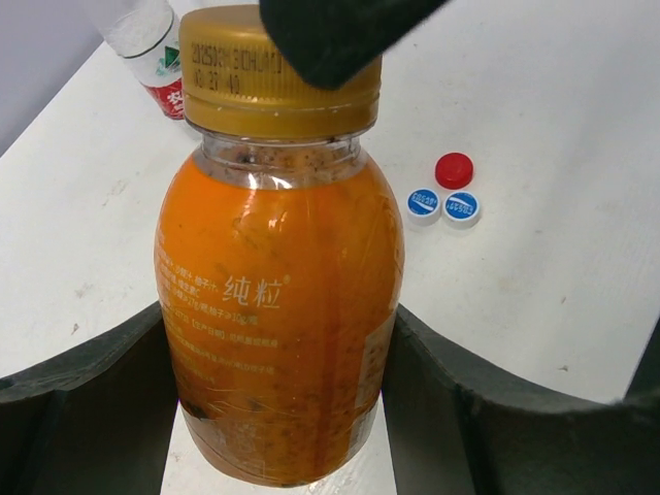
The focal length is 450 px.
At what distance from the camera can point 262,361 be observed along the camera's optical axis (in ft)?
0.302

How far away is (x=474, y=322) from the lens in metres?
0.347

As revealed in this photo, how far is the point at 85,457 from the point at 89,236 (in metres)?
0.448

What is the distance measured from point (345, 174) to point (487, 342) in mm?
289

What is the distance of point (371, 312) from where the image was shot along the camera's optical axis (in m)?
0.096

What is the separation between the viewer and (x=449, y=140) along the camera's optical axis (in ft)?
1.374

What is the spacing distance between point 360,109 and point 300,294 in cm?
3.5

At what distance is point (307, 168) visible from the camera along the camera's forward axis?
83mm

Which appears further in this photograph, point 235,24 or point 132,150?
point 132,150

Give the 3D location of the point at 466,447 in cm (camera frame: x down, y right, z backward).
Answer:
(3.1, 2.1, -7.1)

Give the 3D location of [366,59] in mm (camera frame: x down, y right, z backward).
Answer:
(-22, 4, -52)

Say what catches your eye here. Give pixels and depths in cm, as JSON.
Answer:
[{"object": "orange-gold cap", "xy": [255, 77], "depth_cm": 7.2}, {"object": "orange juice bottle", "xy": [275, 309], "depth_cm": 8.6}]

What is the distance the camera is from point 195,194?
3.39 inches

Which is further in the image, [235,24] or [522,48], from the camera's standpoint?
[522,48]

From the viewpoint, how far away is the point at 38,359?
16.16 inches

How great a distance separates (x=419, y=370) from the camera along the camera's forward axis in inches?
3.84

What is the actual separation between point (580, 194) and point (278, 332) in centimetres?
35.9

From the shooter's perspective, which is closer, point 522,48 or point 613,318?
point 613,318
